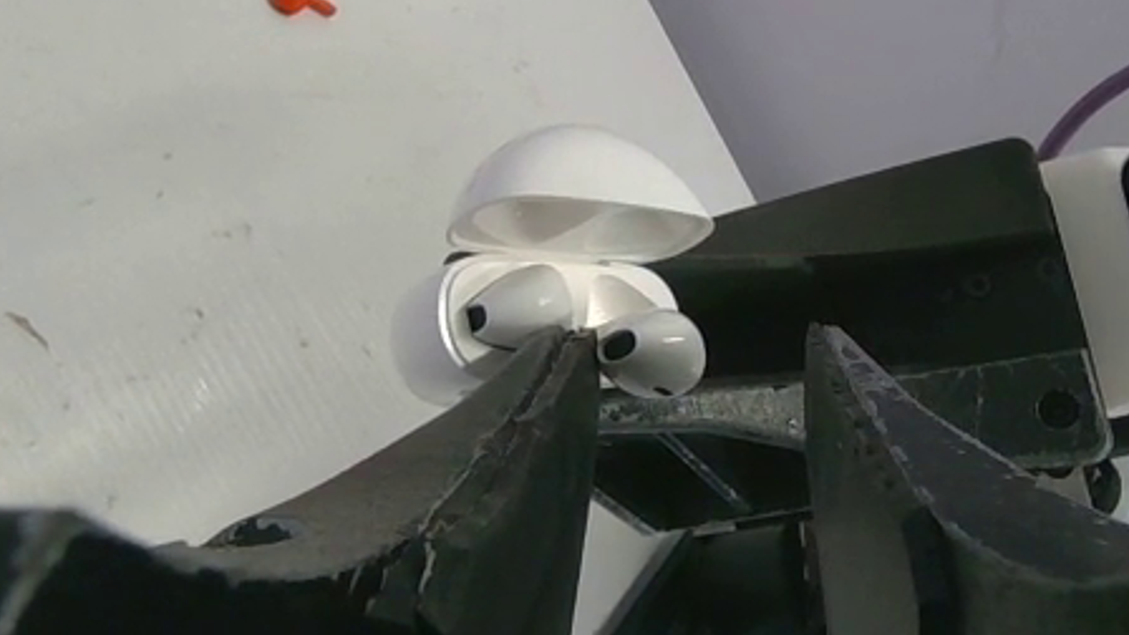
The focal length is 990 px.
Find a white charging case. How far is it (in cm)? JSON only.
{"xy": [573, 197], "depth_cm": 14.9}
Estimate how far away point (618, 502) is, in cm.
20.6
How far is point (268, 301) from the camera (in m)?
0.387
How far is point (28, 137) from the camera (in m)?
0.336
